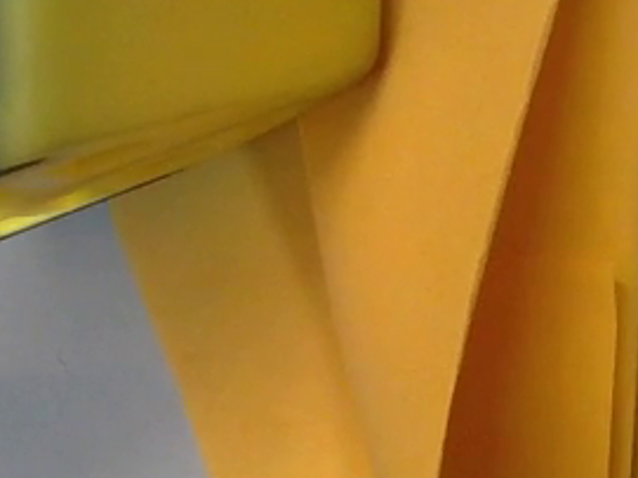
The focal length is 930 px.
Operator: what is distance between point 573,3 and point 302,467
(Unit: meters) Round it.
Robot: around 0.06 m
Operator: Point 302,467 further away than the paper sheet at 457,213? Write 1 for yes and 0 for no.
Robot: 1
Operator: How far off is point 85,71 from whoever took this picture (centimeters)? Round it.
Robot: around 8 cm
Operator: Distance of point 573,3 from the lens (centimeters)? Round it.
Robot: around 8 cm
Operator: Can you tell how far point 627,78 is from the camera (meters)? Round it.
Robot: around 0.08 m
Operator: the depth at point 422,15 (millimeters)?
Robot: around 94 mm
